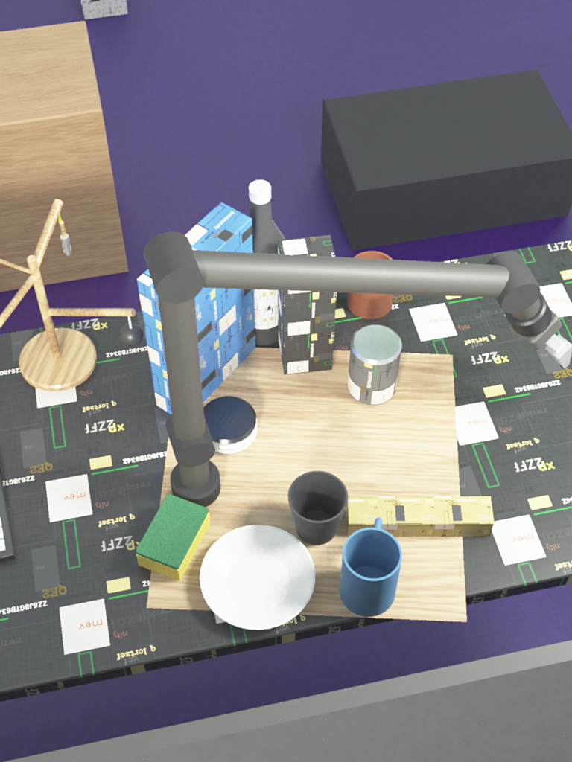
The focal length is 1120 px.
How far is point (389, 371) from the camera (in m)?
1.623
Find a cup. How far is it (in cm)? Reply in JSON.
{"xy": [317, 505], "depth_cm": 156.7}
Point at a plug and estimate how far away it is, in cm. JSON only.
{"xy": [65, 239], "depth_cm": 162.6}
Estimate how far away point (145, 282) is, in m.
1.452
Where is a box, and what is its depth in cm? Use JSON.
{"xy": [422, 516], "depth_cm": 153.2}
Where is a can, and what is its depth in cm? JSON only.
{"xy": [374, 365], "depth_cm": 160.1}
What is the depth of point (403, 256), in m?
3.054
